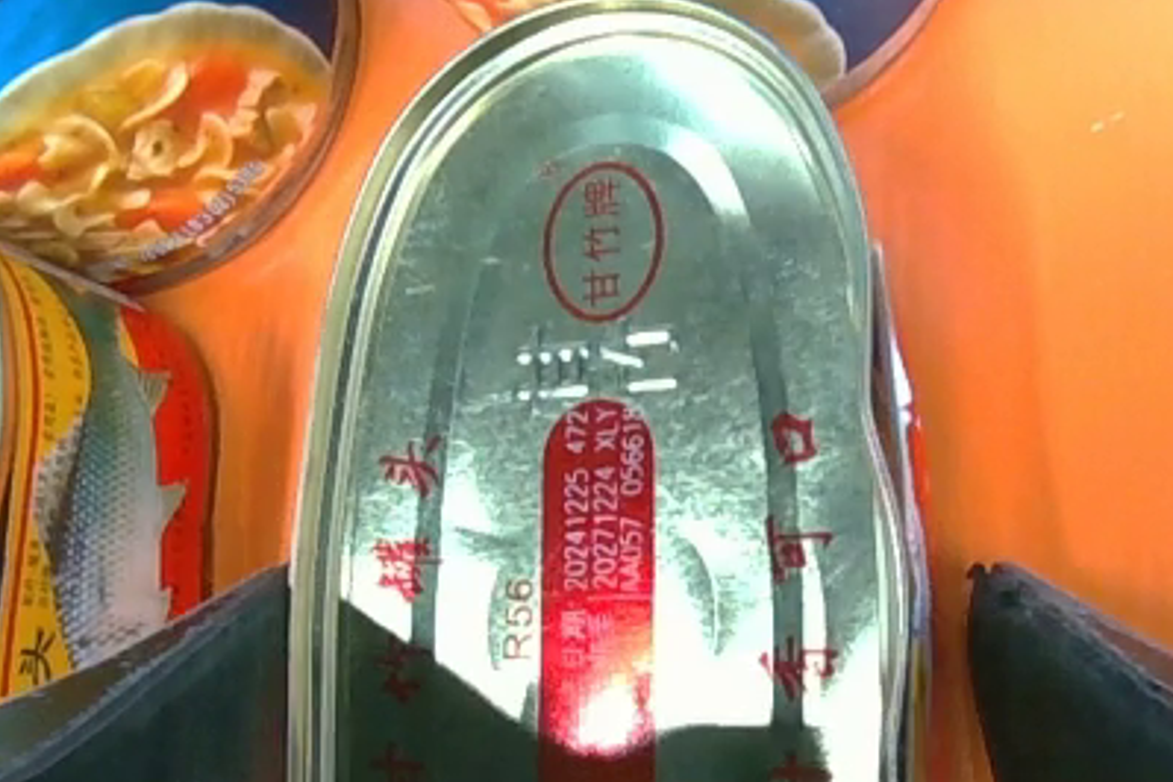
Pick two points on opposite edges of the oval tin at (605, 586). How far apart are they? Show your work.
Physical size ≈ 7.2 cm
Opposite edges: (295, 583), (918, 591)
Size in pixels = √((918 − 295)² + (591 − 583)²) = 623 px
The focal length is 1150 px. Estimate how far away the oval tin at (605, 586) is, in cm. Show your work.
Depth = focal length × physical size ÷ size in pixels = 1150 × 7.2 ÷ 623 = 13.3 cm
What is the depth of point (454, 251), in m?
0.139
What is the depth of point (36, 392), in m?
0.158
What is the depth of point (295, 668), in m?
0.134
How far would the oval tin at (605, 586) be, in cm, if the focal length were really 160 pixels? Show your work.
Depth = focal length × physical size ÷ size in pixels = 160 × 7.2 ÷ 623 = 1.8 cm
